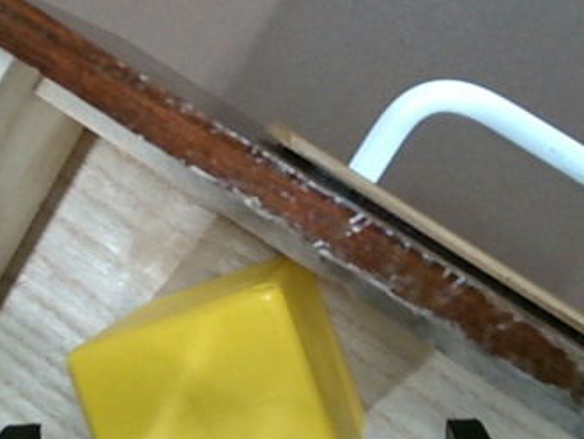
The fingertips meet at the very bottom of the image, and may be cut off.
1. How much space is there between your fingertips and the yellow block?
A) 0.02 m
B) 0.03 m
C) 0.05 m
B)
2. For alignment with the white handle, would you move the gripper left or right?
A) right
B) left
A)
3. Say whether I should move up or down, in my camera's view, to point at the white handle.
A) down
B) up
B)
